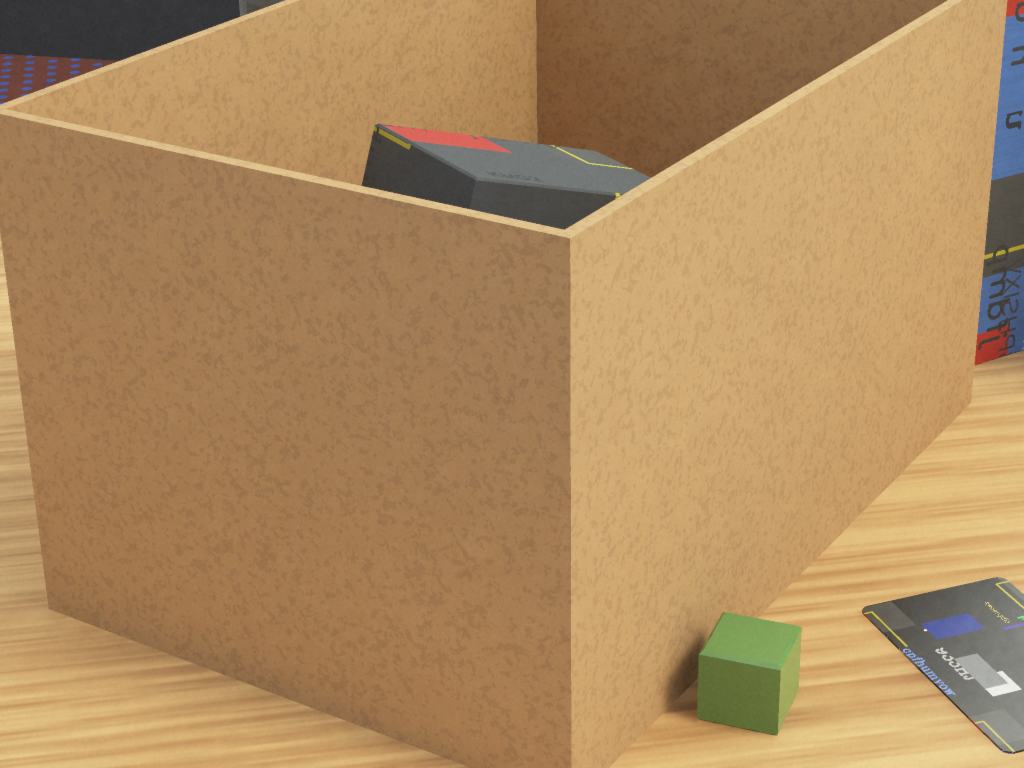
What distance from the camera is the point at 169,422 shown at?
2.002 feet

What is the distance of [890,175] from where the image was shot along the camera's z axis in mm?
678

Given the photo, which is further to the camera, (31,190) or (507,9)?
(507,9)

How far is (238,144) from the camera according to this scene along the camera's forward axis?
70.0cm

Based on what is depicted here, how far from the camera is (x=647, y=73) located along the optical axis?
82.5 cm

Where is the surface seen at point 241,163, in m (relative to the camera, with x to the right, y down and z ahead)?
(-0.073, -0.060, 0.558)

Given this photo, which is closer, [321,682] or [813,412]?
[321,682]

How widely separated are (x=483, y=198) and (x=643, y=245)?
0.358 feet

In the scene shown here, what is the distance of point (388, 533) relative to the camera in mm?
577

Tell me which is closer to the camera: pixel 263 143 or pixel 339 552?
pixel 339 552

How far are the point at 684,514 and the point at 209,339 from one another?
145mm

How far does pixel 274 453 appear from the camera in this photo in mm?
591

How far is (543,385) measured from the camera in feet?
1.729

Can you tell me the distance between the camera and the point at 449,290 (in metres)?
0.532

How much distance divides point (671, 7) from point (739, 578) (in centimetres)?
26.4

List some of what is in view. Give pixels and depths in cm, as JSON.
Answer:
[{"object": "card", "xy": [966, 650], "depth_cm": 64.5}]

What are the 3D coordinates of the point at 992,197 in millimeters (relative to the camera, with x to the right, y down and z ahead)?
(187, -73, 804)

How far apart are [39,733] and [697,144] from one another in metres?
0.361
